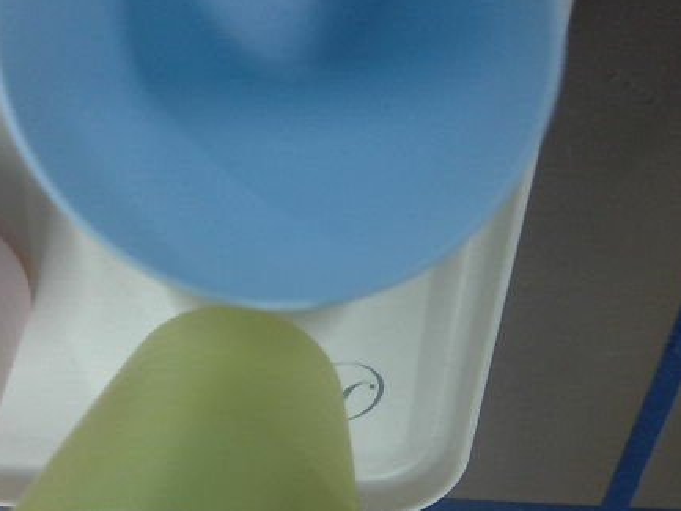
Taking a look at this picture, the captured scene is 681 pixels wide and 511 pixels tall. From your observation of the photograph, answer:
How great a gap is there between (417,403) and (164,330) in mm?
104

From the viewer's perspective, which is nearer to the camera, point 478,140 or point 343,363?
point 478,140

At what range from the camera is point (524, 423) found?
25.3 centimetres

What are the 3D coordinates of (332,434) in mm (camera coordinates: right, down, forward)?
(-2, 36, 145)

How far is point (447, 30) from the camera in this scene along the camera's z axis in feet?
0.451

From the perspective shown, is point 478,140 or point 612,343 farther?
point 612,343

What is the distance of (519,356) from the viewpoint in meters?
0.237

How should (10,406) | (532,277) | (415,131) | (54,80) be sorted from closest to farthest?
1. (54,80)
2. (415,131)
3. (532,277)
4. (10,406)

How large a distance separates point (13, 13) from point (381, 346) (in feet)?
0.509

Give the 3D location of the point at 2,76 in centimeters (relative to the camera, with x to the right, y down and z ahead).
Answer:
(-4.7, -2.5, 10.1)

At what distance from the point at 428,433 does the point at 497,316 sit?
0.189 ft

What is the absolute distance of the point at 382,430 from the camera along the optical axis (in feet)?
0.818

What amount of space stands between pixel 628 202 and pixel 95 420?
0.153 metres

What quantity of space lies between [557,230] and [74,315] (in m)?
0.147

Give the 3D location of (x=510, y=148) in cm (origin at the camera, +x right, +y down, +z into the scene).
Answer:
(2.4, -1.5, 10.9)

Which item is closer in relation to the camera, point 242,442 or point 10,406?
point 242,442

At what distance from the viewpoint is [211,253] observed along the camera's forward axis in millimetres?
123

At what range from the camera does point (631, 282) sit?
22.2cm

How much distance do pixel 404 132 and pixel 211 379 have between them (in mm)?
60

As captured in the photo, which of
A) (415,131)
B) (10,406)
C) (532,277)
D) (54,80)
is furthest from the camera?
(10,406)

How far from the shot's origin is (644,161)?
20.2 cm

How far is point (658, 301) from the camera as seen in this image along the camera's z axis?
0.226 m

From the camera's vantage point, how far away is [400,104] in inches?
5.71
